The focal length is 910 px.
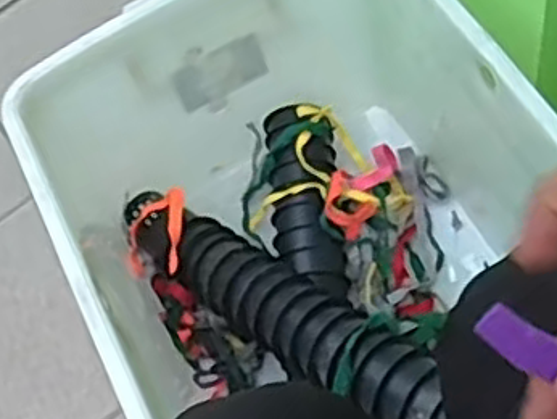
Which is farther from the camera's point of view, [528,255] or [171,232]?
[171,232]

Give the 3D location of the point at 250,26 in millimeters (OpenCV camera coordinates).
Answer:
(-27, -178, 881)

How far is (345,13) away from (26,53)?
45.0 centimetres

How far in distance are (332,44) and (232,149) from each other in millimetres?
165

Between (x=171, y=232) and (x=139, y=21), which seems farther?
(x=171, y=232)

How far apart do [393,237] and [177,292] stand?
23.0 cm

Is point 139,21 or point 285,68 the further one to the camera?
point 285,68

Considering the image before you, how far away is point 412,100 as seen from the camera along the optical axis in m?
0.960

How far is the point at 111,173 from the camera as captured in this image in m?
0.962

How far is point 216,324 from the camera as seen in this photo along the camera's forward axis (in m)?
0.894

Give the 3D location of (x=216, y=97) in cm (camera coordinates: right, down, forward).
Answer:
(-6.4, -11.5, 93.4)

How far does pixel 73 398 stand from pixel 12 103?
1.159ft

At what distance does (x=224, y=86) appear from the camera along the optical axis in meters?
0.928

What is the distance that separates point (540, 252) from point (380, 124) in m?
0.776

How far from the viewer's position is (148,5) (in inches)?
32.36

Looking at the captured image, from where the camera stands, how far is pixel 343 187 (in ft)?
3.061

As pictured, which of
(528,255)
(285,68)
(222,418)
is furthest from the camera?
(285,68)

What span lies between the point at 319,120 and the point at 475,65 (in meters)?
0.243

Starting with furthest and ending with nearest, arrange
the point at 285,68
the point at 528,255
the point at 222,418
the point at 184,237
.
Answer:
1. the point at 285,68
2. the point at 184,237
3. the point at 222,418
4. the point at 528,255

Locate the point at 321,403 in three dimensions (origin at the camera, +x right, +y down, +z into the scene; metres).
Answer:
(0.020, 0.092, 0.438)

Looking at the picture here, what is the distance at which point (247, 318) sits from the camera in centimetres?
84.3

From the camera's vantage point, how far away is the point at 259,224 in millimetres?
979

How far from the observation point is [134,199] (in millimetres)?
974
